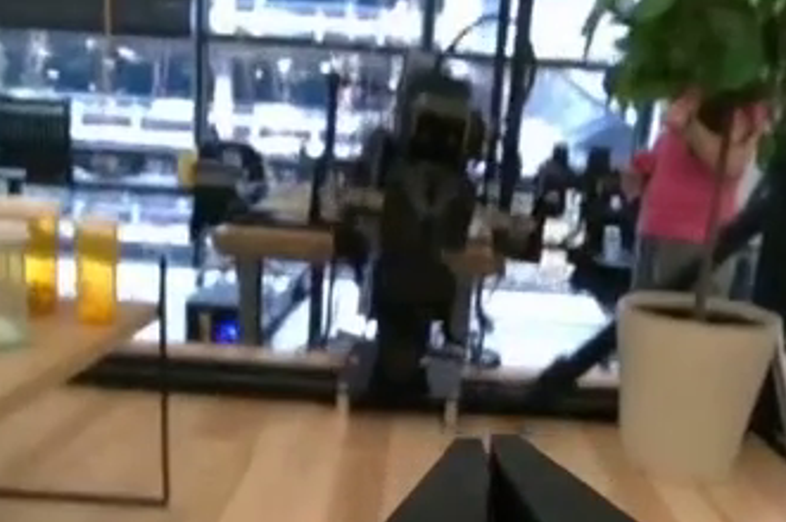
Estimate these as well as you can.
Suppose the white pot at pixel 694,366 gets nudged to the left in the picture; would it end up more centred?
A. no B. yes

B.

If the robot turns its camera a little to the right, does the white pot at pixel 694,366 move toward the middle of the view?
A. no B. yes

B.

